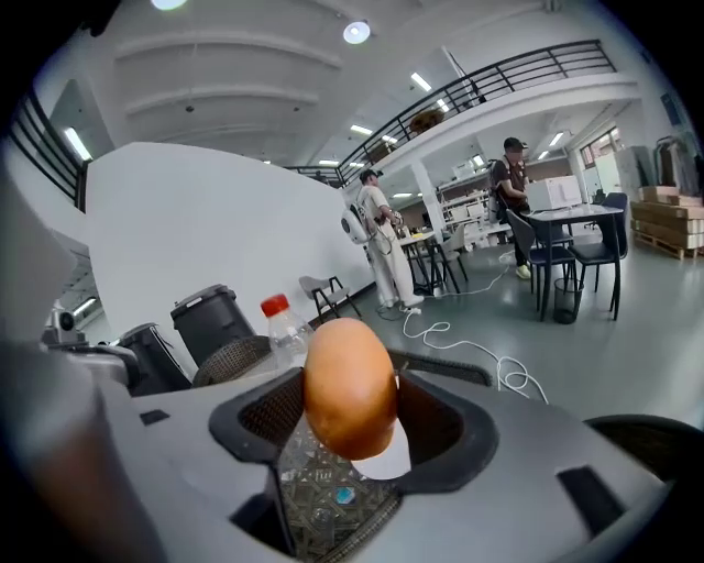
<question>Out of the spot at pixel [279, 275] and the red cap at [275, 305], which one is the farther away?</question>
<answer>the spot at pixel [279, 275]</answer>
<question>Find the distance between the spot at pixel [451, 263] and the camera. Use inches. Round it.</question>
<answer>roughly 109 in</answer>
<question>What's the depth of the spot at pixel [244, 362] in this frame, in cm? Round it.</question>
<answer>roughly 78 cm</answer>
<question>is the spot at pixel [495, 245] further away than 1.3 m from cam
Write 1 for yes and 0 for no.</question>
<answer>1</answer>
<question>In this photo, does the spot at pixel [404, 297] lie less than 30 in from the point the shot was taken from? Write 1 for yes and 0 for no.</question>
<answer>0</answer>
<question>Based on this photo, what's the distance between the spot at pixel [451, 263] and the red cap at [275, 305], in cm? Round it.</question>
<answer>roughly 323 cm</answer>
